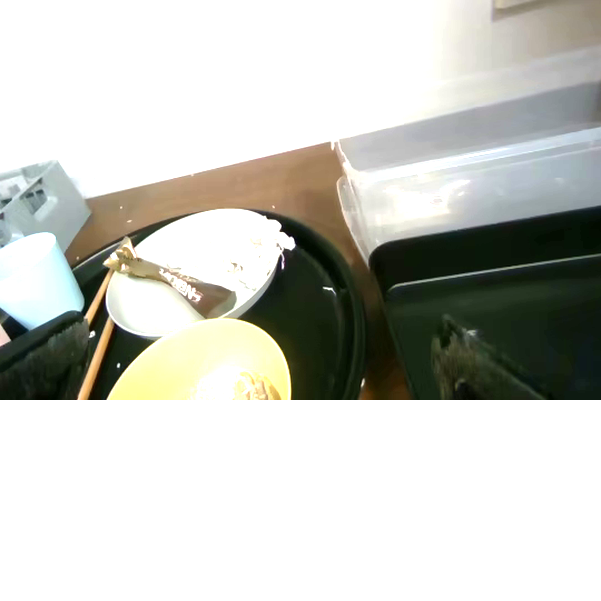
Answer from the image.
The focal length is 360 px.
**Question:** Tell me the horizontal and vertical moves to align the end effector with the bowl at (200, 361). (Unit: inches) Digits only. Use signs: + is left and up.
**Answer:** (1.7, -6.0)

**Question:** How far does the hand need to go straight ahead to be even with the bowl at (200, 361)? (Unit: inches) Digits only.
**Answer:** 4.9

